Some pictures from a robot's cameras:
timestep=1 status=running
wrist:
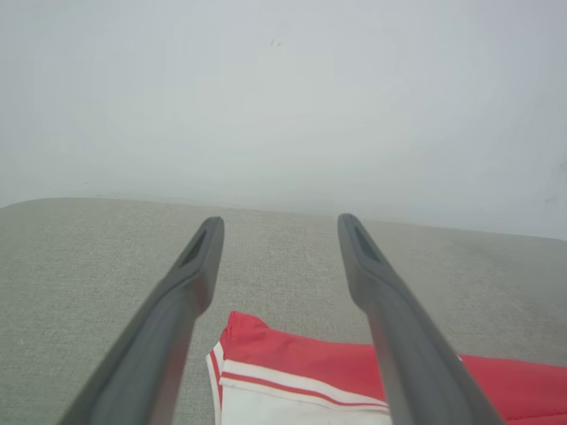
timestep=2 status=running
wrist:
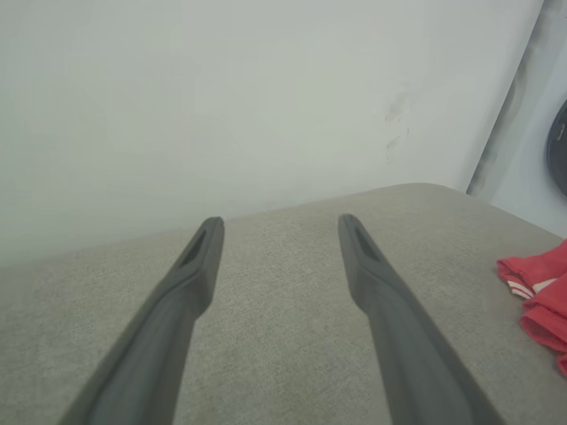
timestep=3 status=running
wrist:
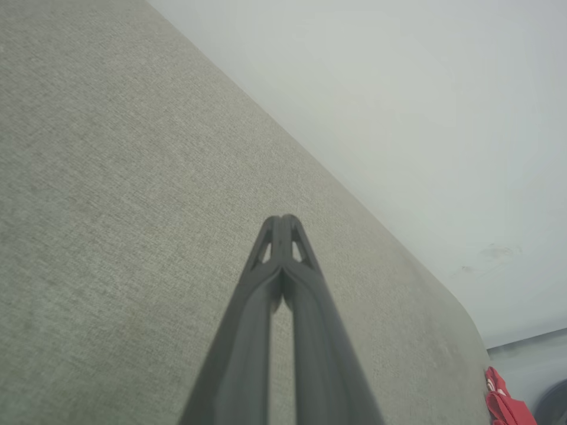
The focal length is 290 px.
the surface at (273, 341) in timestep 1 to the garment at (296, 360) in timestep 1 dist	2.4 centimetres
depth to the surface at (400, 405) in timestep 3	27.9 centimetres
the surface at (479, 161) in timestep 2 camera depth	92.4 centimetres
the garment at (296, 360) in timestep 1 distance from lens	24.3 centimetres
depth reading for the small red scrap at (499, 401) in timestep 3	43.5 centimetres
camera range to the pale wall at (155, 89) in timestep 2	41.1 centimetres
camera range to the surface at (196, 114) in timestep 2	45.7 centimetres
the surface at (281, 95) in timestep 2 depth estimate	51.5 centimetres
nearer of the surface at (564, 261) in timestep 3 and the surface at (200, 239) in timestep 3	The surface at (200, 239) in timestep 3
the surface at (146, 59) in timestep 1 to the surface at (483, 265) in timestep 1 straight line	64.9 centimetres
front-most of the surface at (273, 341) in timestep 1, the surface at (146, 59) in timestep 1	The surface at (273, 341) in timestep 1
